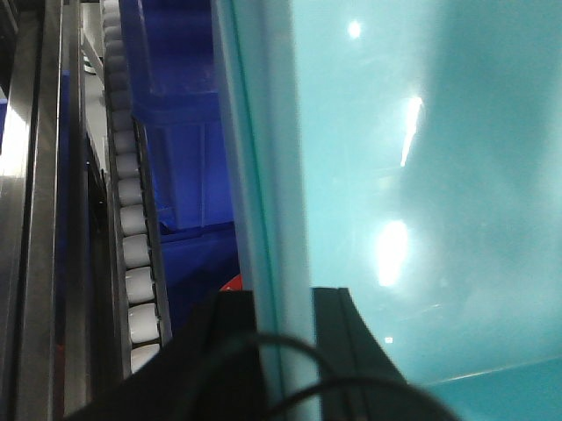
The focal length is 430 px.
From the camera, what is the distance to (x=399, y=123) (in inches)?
7.77

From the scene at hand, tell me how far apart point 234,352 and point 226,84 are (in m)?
0.058

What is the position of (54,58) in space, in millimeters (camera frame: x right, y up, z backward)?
(-261, 160, -527)

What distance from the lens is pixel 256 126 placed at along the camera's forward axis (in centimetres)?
8.9

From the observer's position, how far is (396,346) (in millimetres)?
215

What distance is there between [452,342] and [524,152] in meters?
0.099

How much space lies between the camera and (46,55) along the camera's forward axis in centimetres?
52.6

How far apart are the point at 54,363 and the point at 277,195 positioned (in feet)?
1.039

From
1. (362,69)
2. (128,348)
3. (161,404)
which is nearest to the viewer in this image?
(161,404)

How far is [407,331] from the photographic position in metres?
0.214

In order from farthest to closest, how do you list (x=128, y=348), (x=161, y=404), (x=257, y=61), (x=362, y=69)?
(x=128, y=348)
(x=362, y=69)
(x=257, y=61)
(x=161, y=404)

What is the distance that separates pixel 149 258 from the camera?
41.3 centimetres

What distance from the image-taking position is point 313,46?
18.6 cm

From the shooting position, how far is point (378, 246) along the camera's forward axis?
204mm

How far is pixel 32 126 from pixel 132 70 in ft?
0.592

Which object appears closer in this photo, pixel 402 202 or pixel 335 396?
pixel 335 396

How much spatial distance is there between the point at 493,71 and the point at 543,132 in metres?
0.039

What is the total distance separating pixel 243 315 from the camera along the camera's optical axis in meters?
0.096

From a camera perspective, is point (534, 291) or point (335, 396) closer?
point (335, 396)

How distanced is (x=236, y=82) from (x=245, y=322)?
0.170ft

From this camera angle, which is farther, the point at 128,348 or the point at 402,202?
the point at 128,348

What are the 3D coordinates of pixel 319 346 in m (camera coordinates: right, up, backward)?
(0.009, -0.029, -0.081)

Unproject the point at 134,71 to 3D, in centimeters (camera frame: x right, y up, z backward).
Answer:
(-10.5, 9.2, -33.5)
